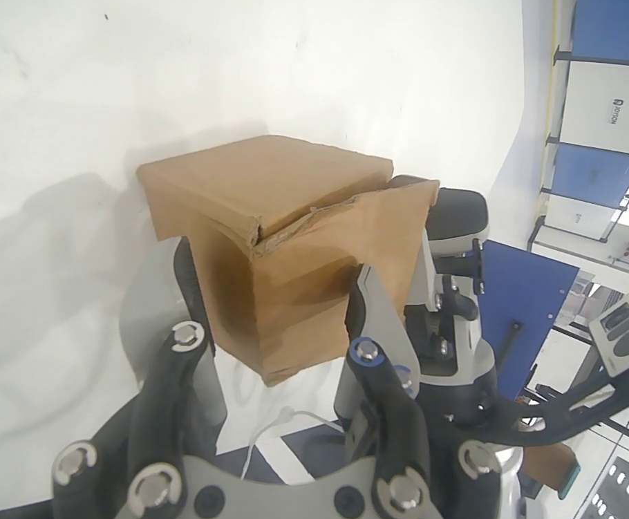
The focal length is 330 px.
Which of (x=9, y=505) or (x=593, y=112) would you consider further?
(x=593, y=112)

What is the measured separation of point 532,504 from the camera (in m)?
0.231

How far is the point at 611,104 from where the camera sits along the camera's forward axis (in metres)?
3.275

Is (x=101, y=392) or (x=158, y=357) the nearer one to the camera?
(x=158, y=357)

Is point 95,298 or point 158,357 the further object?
point 95,298

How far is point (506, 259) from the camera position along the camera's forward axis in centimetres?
65.7

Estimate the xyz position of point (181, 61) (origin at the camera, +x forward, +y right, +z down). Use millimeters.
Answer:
(142, -58, -88)

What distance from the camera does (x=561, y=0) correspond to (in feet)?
8.916

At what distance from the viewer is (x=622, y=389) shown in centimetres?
15.4

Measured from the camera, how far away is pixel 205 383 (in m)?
0.087

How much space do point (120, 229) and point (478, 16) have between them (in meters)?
0.407

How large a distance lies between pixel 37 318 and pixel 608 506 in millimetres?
6356

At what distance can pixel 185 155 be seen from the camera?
15.5cm

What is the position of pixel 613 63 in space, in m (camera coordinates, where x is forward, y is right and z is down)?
(2.924, 2.608, -1.704)

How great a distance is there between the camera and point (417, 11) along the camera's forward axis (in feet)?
0.875

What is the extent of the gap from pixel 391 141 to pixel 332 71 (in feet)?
0.348

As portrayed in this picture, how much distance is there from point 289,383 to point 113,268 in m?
0.220

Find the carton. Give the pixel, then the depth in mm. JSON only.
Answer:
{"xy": [285, 233], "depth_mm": 107}
